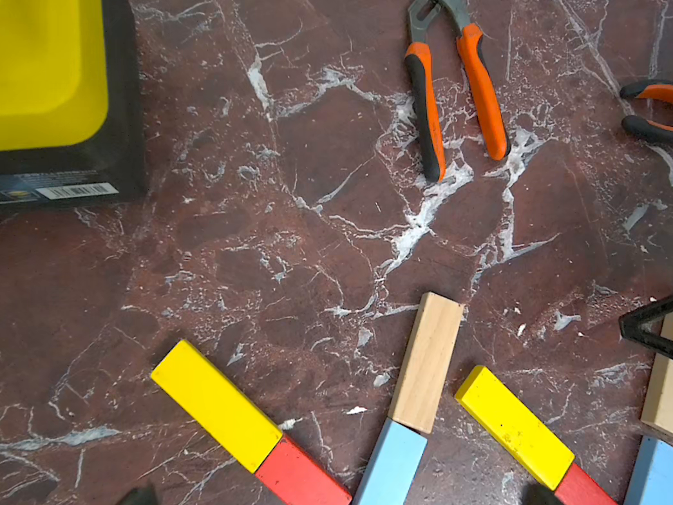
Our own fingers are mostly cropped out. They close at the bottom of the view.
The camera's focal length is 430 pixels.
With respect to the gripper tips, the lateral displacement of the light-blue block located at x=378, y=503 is three centimetres right.
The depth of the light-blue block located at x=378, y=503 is twenty-nine centimetres.
